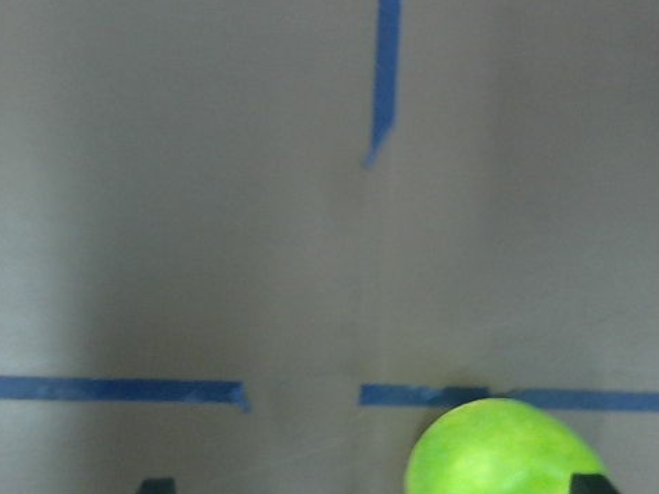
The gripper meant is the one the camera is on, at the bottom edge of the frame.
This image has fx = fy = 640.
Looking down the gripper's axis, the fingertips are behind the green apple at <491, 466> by 74mm.
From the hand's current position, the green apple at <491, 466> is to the right.
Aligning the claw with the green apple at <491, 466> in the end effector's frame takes 51mm to the right and 27mm down.
